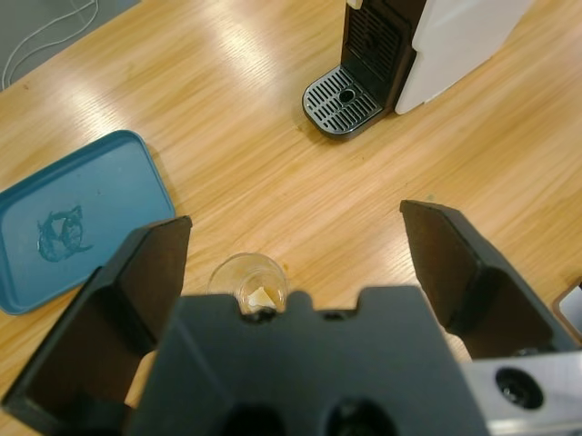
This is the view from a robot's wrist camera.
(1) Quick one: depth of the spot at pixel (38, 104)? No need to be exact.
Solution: 39 centimetres
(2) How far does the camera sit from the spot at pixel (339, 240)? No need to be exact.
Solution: 32 centimetres
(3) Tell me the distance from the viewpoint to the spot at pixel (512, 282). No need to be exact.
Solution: 7 centimetres
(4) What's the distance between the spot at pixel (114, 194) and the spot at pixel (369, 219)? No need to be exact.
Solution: 32 centimetres
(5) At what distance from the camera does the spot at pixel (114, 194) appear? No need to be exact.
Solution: 34 centimetres
